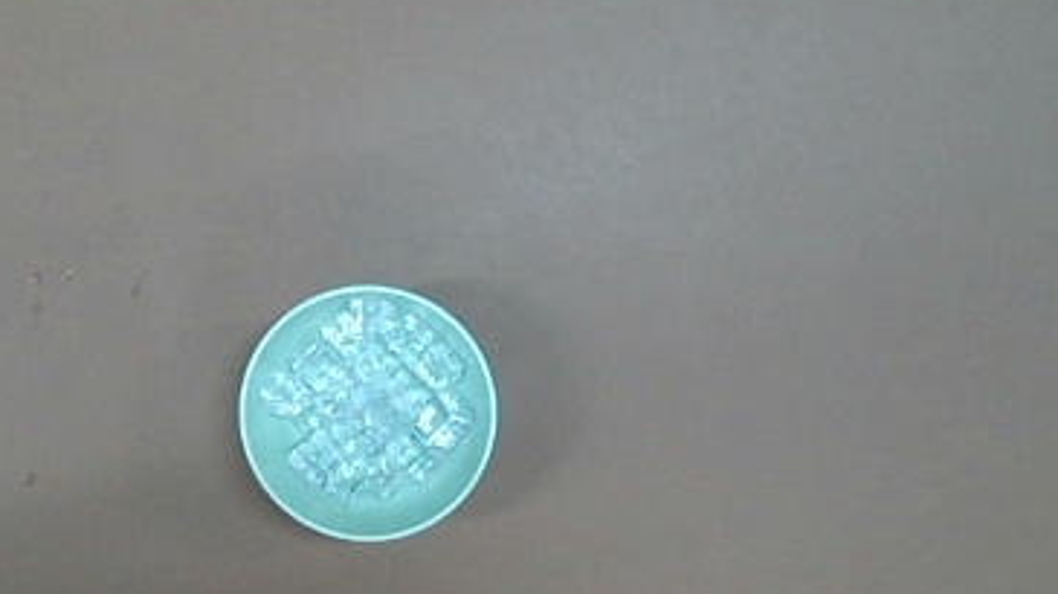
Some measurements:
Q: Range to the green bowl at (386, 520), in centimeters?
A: 60.5
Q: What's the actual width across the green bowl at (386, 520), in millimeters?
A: 135
